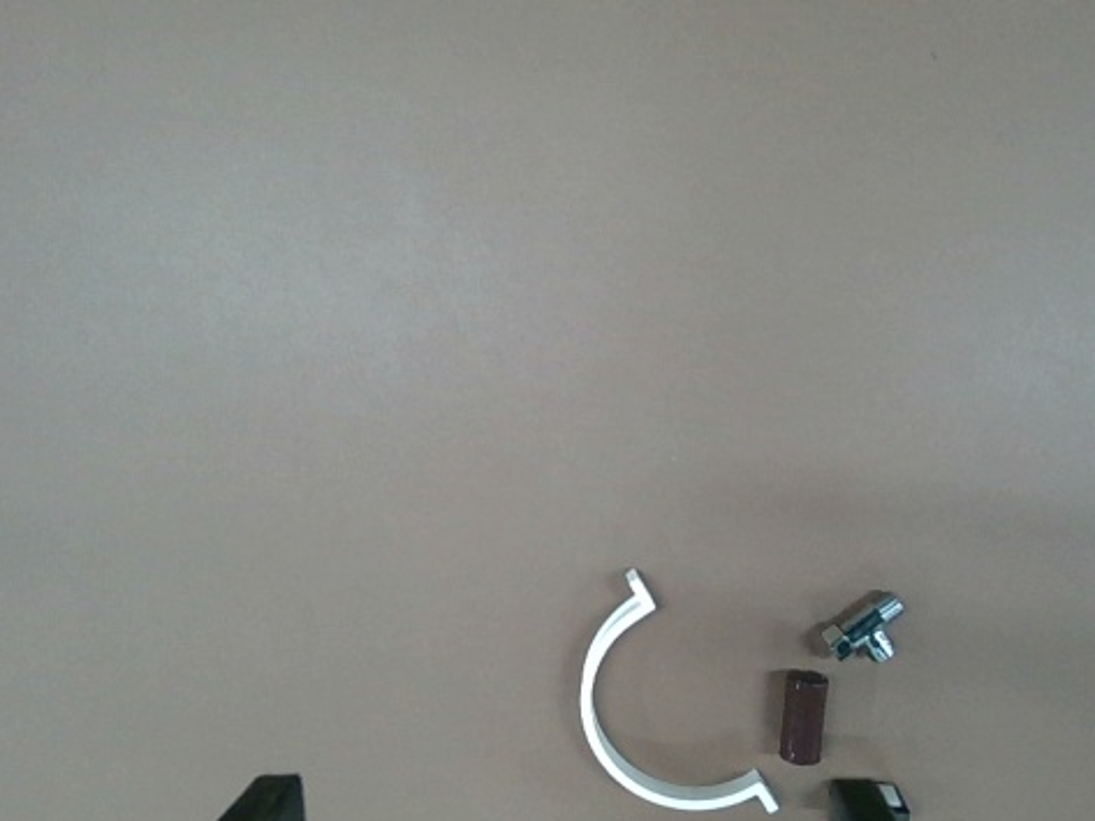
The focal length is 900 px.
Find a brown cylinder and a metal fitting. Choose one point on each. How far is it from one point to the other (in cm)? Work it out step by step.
Brown cylinder: at (804, 715), depth ~ 63.0 cm
Metal fitting: at (869, 620), depth ~ 62.4 cm
Difference across the image ~ 8.1 cm
Depth difference = 63.0 - 62.4 = 0.6 cm
Distance = sqrt(difference across the image**2 + depth difference**2) = sqrt(8.1**2 + 0.6**2) = 8.1 cm
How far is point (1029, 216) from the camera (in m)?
0.609
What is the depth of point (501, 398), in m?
0.619
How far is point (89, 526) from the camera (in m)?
0.626
